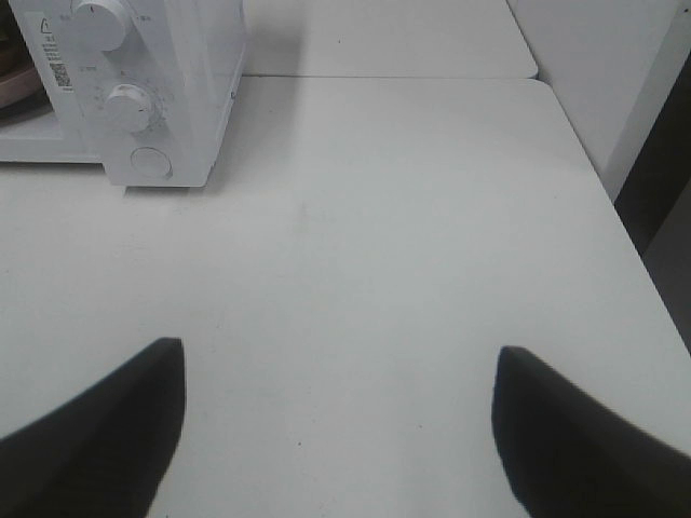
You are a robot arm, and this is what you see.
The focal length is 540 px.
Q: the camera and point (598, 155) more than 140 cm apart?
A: No
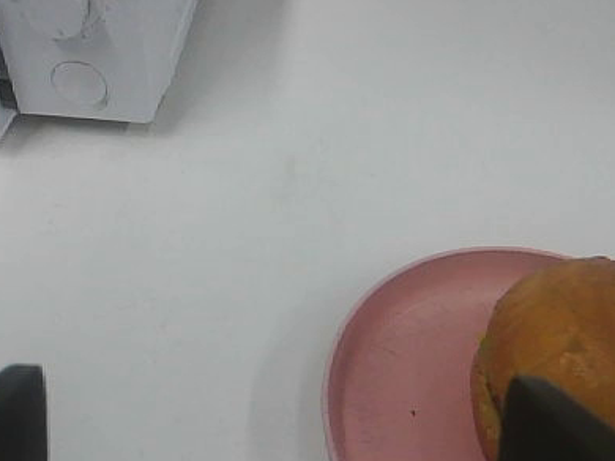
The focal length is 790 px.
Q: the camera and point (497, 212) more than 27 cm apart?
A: Yes
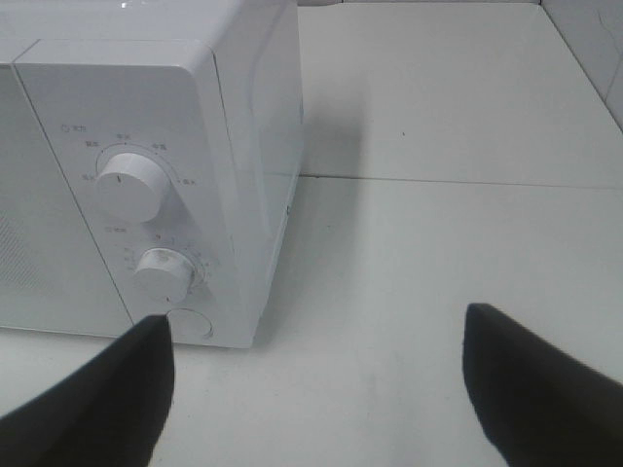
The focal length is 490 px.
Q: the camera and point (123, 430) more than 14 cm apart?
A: No
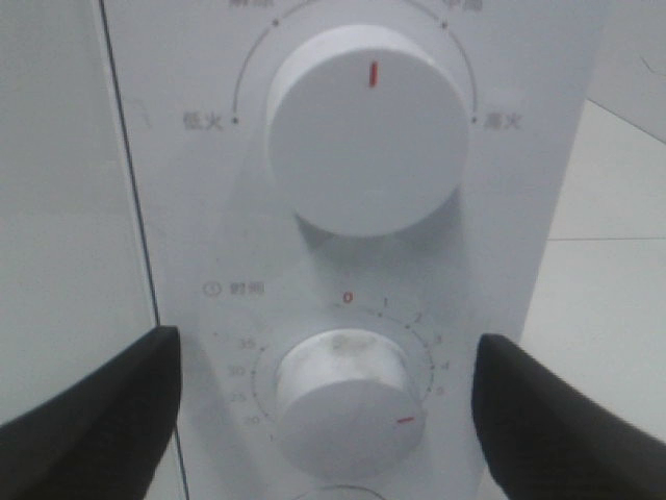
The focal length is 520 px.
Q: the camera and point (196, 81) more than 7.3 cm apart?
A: Yes
